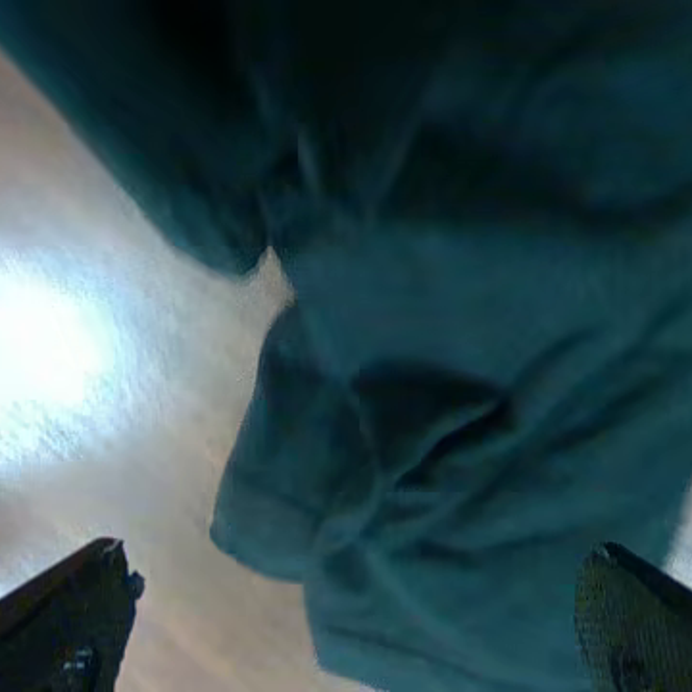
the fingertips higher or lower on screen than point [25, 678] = higher
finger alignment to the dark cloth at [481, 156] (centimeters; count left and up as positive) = -5, 4
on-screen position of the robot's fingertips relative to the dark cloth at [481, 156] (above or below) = below
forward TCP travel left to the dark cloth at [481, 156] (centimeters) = 18
